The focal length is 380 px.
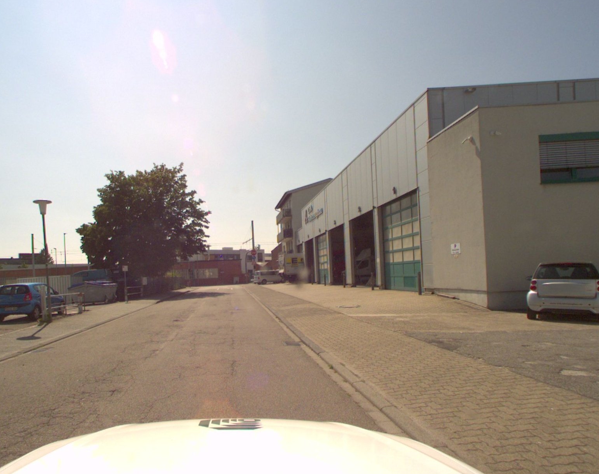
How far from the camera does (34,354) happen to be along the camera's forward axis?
7.20 m

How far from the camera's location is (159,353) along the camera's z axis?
716cm

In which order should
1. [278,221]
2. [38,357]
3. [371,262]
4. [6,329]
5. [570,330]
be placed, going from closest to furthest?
[38,357] → [570,330] → [6,329] → [371,262] → [278,221]

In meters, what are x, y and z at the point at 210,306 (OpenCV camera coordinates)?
(-4.52, 3.42, 18.24)

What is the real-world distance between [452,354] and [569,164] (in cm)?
1137

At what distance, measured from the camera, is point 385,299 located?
17.1 meters

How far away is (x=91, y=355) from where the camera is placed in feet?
22.7

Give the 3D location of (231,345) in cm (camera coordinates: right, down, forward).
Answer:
(-157, 243, 833)

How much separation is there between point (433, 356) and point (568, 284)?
6.52 meters

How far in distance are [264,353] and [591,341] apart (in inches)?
232

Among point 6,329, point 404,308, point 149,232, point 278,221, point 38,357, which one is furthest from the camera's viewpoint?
point 278,221

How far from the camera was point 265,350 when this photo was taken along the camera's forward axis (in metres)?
7.65

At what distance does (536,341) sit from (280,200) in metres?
48.6

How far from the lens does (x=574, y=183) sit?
14.9 metres

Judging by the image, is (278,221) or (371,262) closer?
(371,262)

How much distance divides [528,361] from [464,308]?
8474mm

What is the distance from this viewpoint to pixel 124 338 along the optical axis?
9.07m

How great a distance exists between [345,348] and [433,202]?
1132 cm

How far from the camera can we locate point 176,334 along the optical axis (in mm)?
9630

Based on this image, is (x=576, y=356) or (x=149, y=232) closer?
(x=576, y=356)

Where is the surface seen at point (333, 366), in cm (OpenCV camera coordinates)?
(52, 211, 634)

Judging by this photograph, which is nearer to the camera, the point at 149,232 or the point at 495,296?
the point at 495,296

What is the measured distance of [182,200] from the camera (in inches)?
1543
